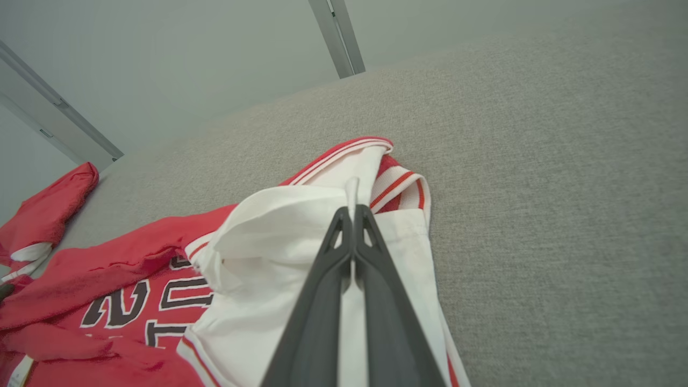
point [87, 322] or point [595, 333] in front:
point [595, 333]
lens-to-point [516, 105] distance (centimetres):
20.3
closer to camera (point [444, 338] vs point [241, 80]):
point [444, 338]
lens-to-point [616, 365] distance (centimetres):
9.5
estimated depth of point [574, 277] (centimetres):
11.8
